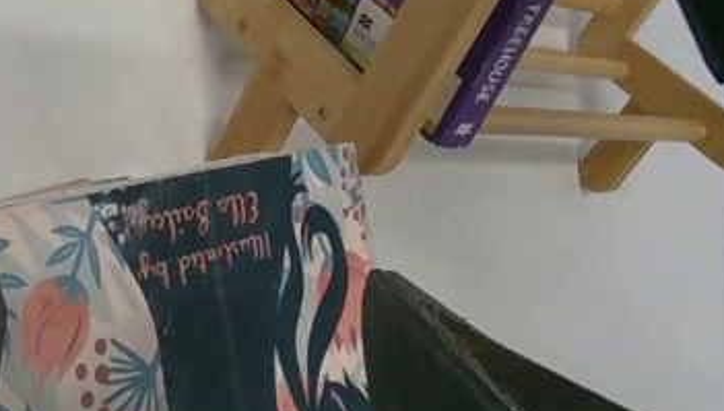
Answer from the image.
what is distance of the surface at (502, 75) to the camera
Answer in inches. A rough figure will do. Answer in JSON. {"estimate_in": 15}
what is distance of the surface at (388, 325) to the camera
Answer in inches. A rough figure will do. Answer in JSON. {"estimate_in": 5}
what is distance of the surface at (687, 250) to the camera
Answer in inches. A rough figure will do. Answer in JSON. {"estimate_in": 31}
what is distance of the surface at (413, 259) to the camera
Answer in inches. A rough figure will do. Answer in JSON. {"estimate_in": 21}
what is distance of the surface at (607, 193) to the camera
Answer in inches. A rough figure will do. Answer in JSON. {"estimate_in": 27}
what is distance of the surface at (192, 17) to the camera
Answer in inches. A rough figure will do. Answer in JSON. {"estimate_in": 17}
